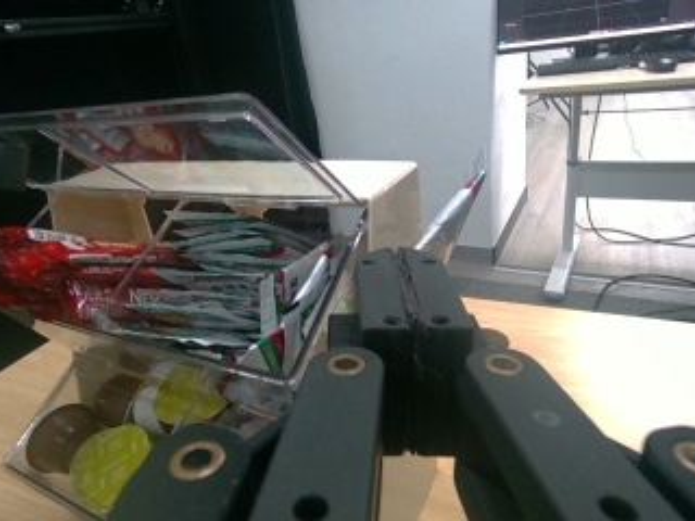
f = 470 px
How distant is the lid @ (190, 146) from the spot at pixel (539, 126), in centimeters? 398.8 centimeters
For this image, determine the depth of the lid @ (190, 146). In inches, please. 8.2 inches
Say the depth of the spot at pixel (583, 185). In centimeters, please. 178.4 centimeters
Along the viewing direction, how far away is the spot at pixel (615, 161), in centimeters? 170.6 centimeters
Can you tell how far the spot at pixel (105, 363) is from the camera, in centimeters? 37.6 centimeters
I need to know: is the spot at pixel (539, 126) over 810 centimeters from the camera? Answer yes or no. no
